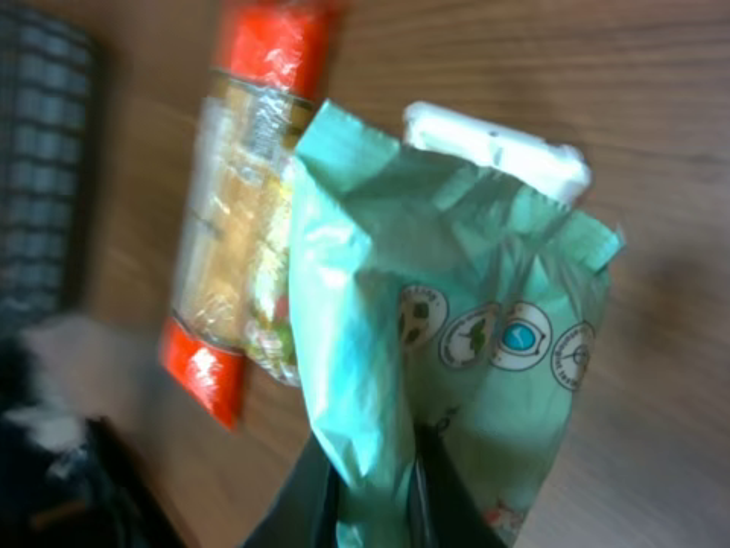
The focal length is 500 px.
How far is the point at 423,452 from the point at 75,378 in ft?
2.324

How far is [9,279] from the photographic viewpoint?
1.742 ft

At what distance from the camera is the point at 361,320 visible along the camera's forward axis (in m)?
0.065

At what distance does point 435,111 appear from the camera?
0.680 ft

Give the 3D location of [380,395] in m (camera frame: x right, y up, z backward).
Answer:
(0.002, -0.017, -0.068)

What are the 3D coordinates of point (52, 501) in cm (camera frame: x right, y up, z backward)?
(-27.5, -20.0, -43.6)

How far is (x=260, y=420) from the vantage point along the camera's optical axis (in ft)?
1.216

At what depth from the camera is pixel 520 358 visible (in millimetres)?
86

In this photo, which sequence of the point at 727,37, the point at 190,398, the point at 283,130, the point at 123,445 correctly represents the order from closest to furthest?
the point at 727,37 → the point at 283,130 → the point at 190,398 → the point at 123,445

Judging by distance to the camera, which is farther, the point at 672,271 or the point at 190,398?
the point at 190,398

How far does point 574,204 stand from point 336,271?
0.177m

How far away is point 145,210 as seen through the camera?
0.510 meters

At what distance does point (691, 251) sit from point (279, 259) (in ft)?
0.631

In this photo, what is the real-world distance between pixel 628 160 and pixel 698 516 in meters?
0.138

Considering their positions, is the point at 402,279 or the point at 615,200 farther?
the point at 615,200

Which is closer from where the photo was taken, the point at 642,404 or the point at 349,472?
the point at 349,472

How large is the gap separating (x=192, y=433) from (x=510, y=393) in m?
0.415

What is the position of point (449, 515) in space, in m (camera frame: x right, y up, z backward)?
(0.011, -0.030, -0.061)

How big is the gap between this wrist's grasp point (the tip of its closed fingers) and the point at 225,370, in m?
0.289

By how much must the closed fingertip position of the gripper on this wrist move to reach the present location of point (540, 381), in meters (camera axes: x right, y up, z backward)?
(0.030, 0.016, 0.008)

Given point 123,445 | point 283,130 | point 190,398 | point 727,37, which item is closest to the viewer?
point 727,37

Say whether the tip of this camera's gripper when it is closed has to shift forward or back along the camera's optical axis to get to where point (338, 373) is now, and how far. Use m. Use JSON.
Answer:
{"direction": "back", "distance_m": 0.028}

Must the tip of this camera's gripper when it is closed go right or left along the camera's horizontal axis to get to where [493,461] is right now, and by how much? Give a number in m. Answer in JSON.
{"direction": "right", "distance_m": 0.022}

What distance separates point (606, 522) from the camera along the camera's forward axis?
202 mm

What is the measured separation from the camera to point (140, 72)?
1.709ft

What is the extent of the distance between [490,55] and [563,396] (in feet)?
0.663

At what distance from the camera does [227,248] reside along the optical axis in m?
0.345
